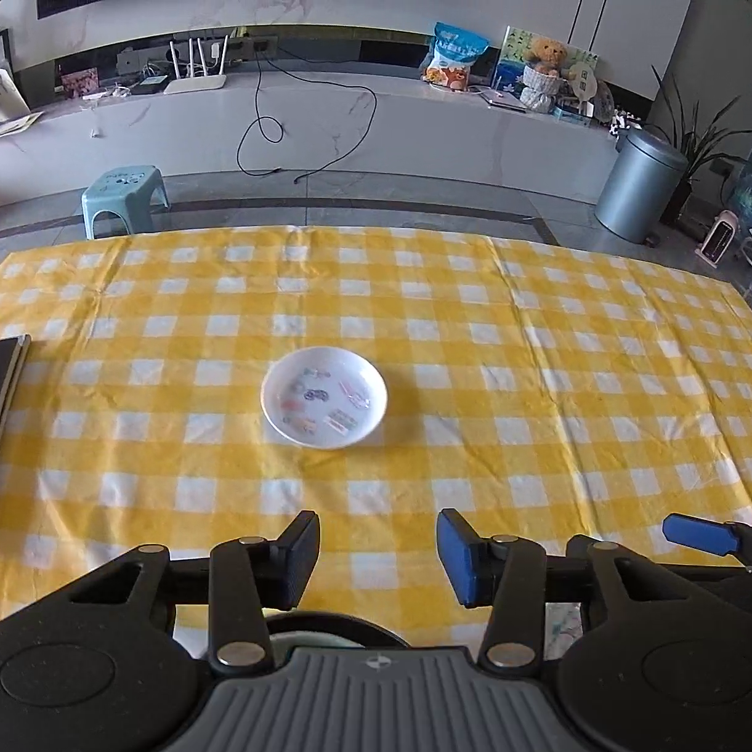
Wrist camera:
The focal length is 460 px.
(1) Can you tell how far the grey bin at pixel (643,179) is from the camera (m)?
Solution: The depth is 1.238 m.
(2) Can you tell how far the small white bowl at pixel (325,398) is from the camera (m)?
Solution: The depth is 0.364 m.
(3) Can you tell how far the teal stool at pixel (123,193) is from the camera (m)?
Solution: The depth is 0.969 m.
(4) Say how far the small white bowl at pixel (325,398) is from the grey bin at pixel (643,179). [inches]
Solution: Straight line: 59.8 in.
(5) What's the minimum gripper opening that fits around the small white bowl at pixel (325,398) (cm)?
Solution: roughly 9.8 cm
